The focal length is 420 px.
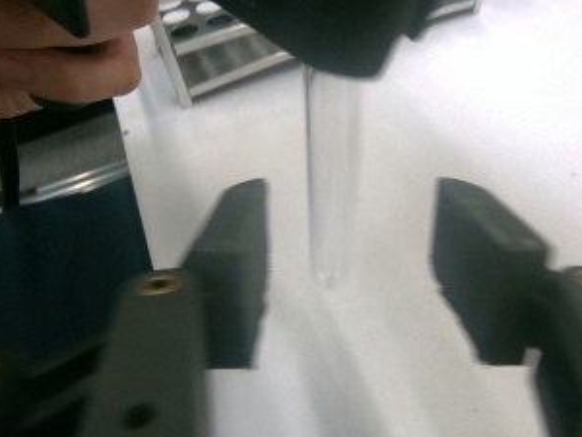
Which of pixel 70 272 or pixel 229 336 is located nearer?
pixel 229 336

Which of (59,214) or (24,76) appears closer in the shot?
(24,76)

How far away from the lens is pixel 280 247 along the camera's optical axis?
0.205m

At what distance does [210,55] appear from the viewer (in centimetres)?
29.1

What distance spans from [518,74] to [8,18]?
27.3 centimetres

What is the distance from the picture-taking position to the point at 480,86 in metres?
0.264

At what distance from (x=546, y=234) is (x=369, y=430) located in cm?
12.0

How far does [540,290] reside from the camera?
0.074m

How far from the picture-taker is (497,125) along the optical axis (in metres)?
0.239

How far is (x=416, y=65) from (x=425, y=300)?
0.184 metres

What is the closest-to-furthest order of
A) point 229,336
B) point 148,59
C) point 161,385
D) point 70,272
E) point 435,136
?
1. point 161,385
2. point 229,336
3. point 435,136
4. point 70,272
5. point 148,59

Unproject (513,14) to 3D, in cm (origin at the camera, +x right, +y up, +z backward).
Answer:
(17.5, 16.1, -31.7)

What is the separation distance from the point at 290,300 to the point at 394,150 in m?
0.109

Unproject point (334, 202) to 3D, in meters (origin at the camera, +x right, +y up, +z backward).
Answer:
(0.023, 0.008, -0.217)

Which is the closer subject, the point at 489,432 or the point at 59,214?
the point at 489,432

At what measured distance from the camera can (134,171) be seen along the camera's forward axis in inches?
10.10

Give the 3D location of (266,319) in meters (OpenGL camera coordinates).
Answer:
(-0.010, -0.043, -0.182)

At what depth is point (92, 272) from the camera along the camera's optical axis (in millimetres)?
266

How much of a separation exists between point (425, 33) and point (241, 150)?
6.88 inches

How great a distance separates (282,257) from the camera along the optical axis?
0.201 meters

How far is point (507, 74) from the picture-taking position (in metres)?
0.268

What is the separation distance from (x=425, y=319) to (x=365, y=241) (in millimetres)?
47

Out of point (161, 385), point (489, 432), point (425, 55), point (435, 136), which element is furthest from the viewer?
point (425, 55)
